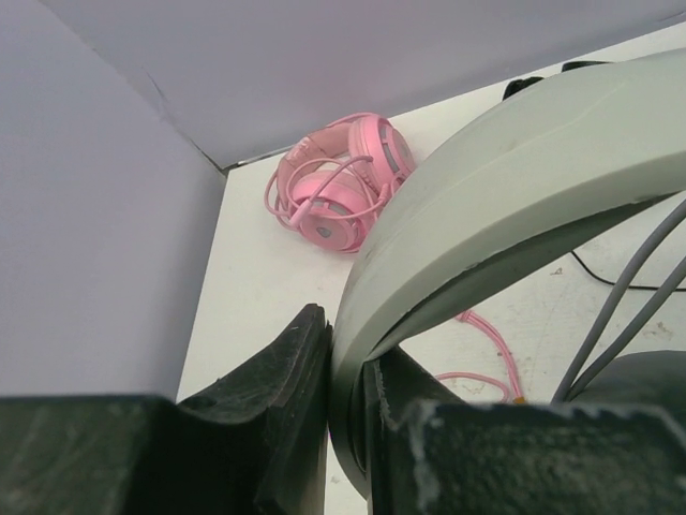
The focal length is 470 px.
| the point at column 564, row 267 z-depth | 42.2 centimeters |
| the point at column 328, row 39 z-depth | 56.2 centimeters |
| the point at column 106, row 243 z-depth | 56.3 centimeters |
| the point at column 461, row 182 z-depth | 8.2 centimeters |
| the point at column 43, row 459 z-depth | 3.2 centimeters |
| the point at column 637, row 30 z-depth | 51.3 centimeters |
